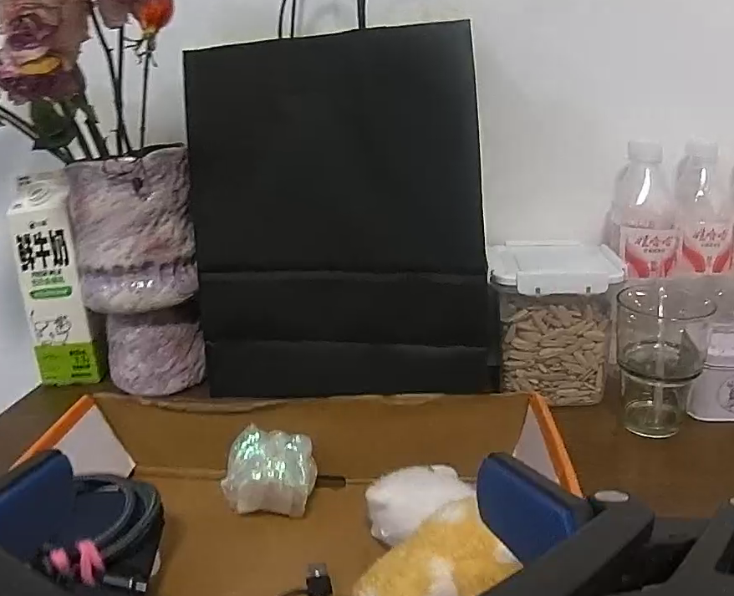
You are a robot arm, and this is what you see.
depth from camera for point [166, 104]
Use centimetres. Format: JSON
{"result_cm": 61.2}
Quick sanity check: point [705, 38] more than 120 centimeters out from the camera? Format: JSON
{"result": false}
Compute the depth of point [607, 305] in camera coordinates. Use centimetres. Format: JSON
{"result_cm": 49.7}
